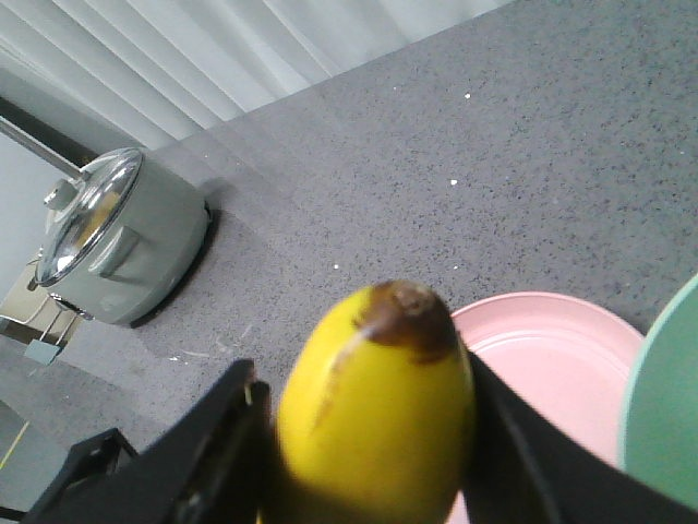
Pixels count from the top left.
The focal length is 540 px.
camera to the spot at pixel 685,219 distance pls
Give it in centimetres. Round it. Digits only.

33

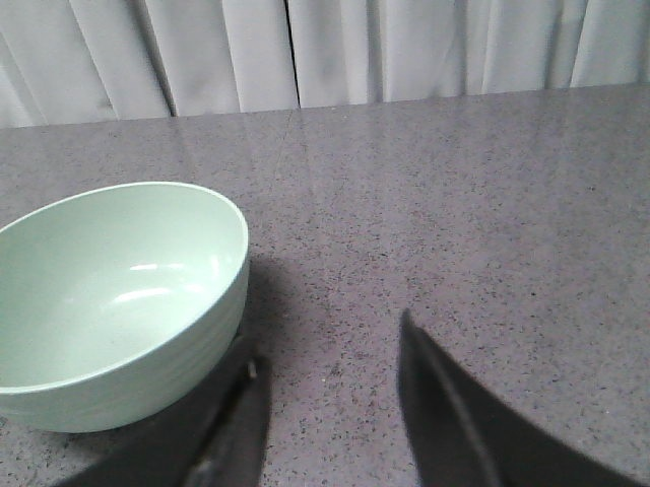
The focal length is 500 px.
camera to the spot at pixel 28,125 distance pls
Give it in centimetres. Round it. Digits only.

79

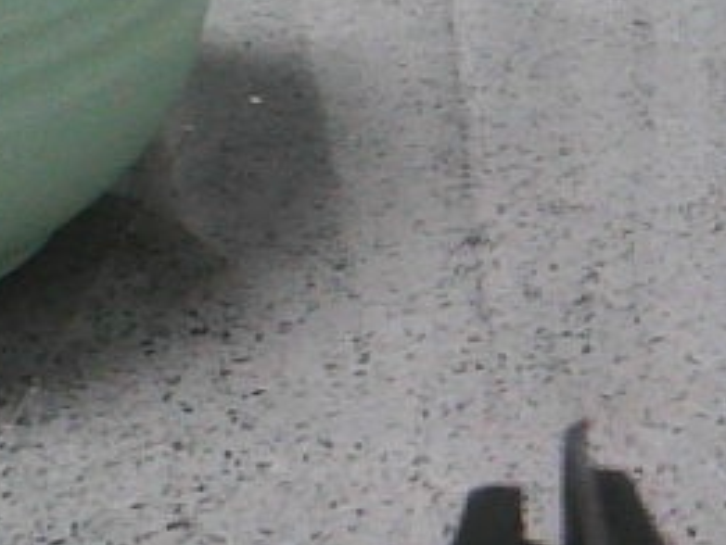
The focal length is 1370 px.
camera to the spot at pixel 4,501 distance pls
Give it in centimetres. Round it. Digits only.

25

